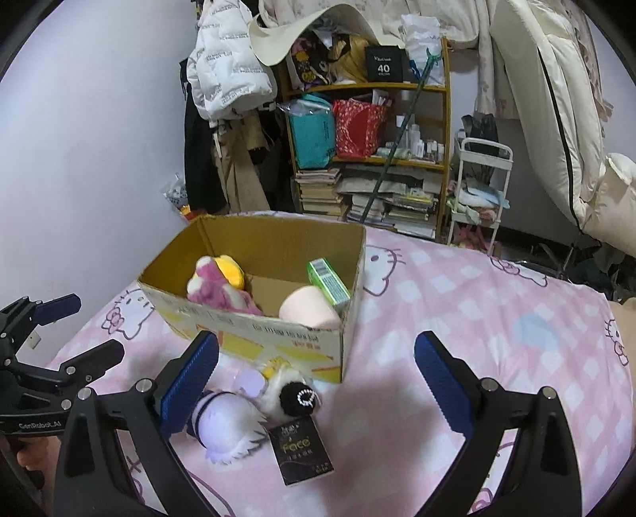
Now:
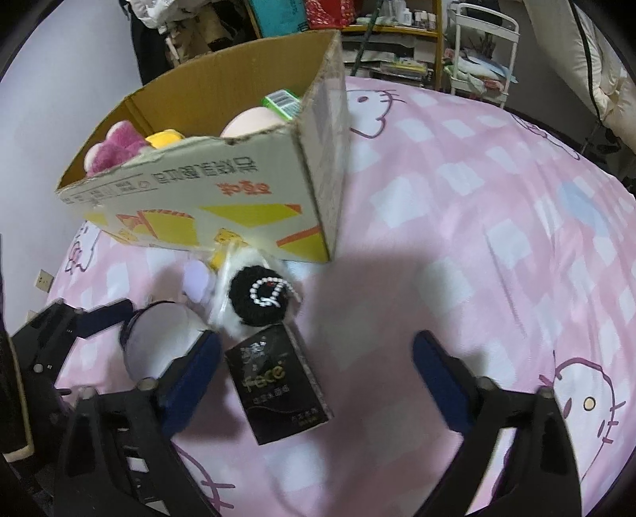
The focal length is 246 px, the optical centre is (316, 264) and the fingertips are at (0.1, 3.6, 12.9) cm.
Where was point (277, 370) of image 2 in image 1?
[305, 441]
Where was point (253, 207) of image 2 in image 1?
[306, 353]
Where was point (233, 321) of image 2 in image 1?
[279, 411]
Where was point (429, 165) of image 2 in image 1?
[413, 321]
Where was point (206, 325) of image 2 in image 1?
[260, 412]
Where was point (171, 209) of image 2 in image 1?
[251, 340]
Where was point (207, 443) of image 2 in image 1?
[236, 478]
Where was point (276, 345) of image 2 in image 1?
[305, 427]
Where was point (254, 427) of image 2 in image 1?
[285, 473]
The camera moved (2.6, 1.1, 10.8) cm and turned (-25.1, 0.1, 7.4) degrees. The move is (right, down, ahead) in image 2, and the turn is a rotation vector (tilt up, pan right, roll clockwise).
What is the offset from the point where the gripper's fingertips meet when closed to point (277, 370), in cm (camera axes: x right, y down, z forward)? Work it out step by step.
Same point in image 1: (305, 441)
Lens distortion: too large to triangulate
Depth by eye ≈ 12.5 cm
Right of the camera ≈ -2.1 cm
Down from the camera ≈ 5.8 cm
Offset = (right, down, depth) - fingertips = (-2.1, 5.8, 12.5) - (0.1, 3.6, 12.9) = (-2.2, 2.2, -0.4) cm
If I closed now, would that point be between the fingertips? no
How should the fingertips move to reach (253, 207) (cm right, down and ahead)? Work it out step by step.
Same point in image 1: (306, 353)
Lens distortion: small
Corrected for the turn = (306, 353) rotated by (25.1, -0.1, -7.4) degrees = (310, 242)
Shift in x = 310 - 253 = 57 px
Pixels from centre = 310 - 316 = -6 px
Depth = (focal length × move right - pixels from centre × move ahead) / shift = (246 × 2.6 - (-6) × 10.8) / 57 = (639.6 - (-64.8)) / 57 = 704.4 / 57 = 12.4 cm
Right of the camera ≈ -3.3 cm
Down from the camera ≈ -3.0 cm
Offset = (right, down, depth) - fingertips = (-3.3, -3.0, 12.4) - (0.1, 3.6, 12.9) = (-3.4, -6.6, -0.5) cm
If I closed now, would that point be between the fingertips? no
